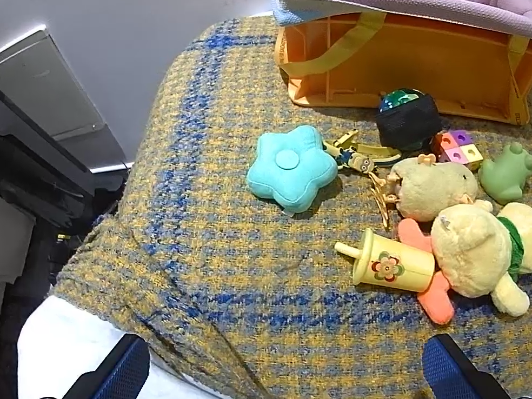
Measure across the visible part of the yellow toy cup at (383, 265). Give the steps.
Actual span: about 3.3 cm
Edge pixels: (381, 285), (387, 238)
Span in pixels = sqrt((387 - 381)^2 + (285 - 238)^2) = 47 px
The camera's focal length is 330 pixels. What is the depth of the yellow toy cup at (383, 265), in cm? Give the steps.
Depth = focal length * actual span / span in pixels = 330 * 3.3 / 47 = 23.2 cm
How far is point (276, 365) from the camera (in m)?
0.228
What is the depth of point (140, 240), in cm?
28.1
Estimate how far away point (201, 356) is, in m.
0.213
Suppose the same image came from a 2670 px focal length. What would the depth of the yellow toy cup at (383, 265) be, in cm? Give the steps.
Depth = focal length * actual span / span in pixels = 2670 * 3.3 / 47 = 187.5 cm
